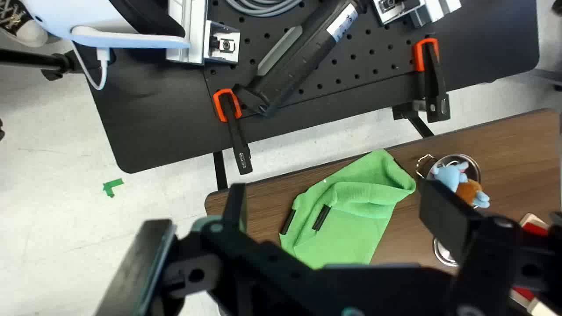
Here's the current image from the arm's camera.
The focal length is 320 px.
How far does the camera sit from the spot at pixel [387, 95] (m)?
Answer:
0.479 m.
How far does the camera sit from the spot at pixel [40, 222] (m)?
Answer:
1.174 m.
How far does the camera sit from the pot at [475, 163] (m)?
Answer:
0.566 m.
How far does the camera sit from the spot at pixel [138, 269] (m)?
Answer:
0.089 m.
How far does the camera sit from the spot at pixel [76, 138] (m)?
Answer:
1.148 m.
How far does the camera sit from the spot at pixel [155, 105] (m)?
Answer:
0.458 m.
